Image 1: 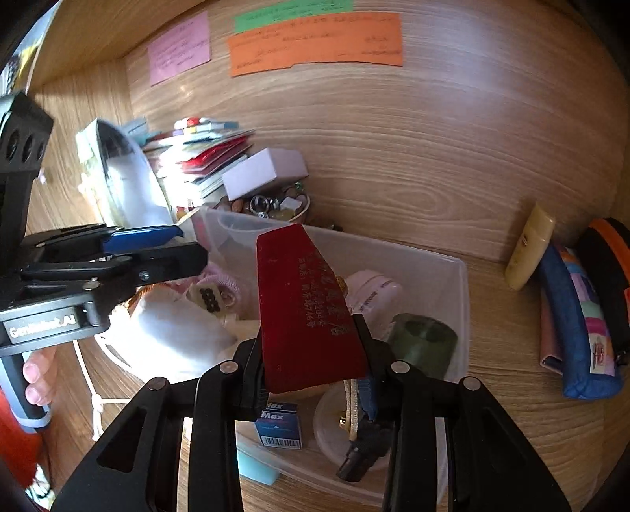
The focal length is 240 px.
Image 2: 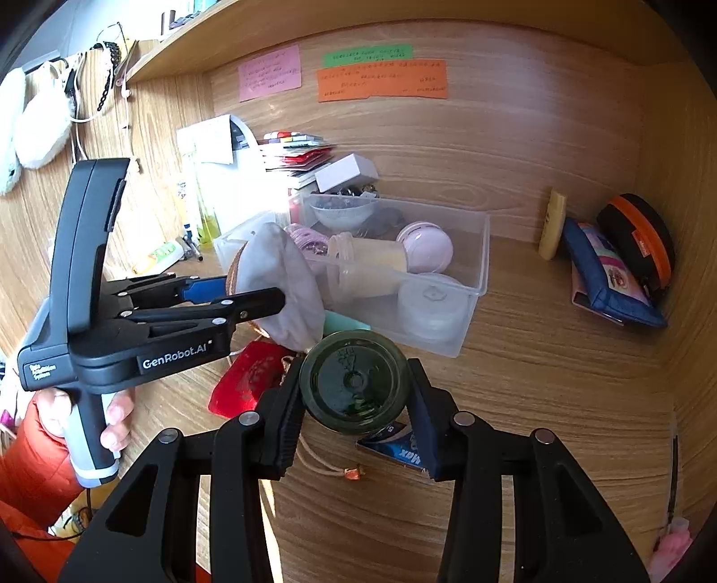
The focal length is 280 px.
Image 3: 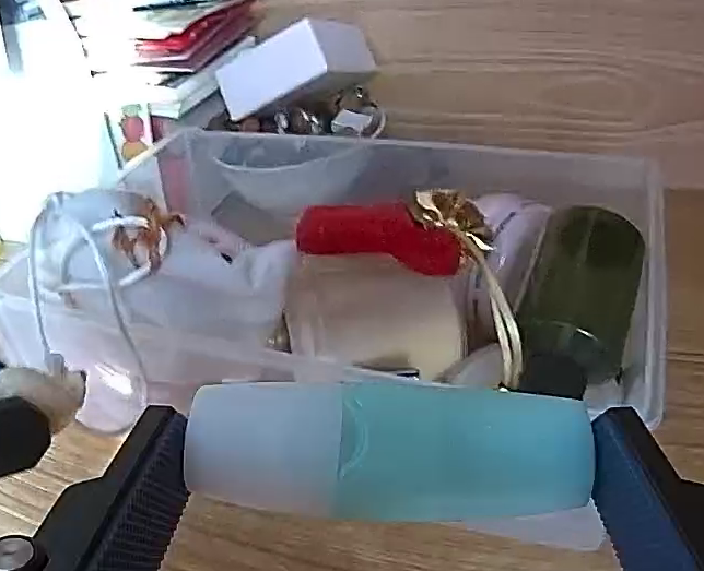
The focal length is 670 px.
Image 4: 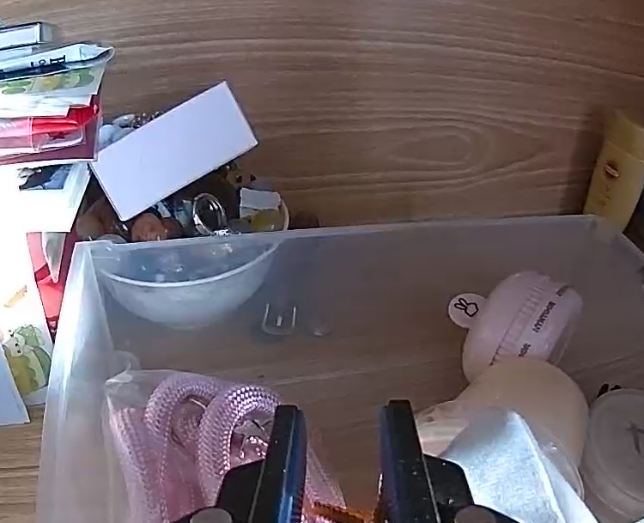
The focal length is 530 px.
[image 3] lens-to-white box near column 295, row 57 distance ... 366 millimeters
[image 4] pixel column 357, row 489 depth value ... 200 millimeters
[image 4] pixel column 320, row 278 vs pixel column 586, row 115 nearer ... Pixel column 320, row 278
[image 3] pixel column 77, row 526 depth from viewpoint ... 84 millimeters
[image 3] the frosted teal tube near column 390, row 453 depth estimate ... 110 millimeters
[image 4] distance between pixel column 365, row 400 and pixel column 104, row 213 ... 151 millimeters
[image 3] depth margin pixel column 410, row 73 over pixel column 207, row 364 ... 204 millimeters
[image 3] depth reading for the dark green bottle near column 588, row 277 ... 219 millimeters
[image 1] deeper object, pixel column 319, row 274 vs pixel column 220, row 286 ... Pixel column 220, row 286
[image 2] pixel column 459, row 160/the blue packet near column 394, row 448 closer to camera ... The blue packet near column 394, row 448
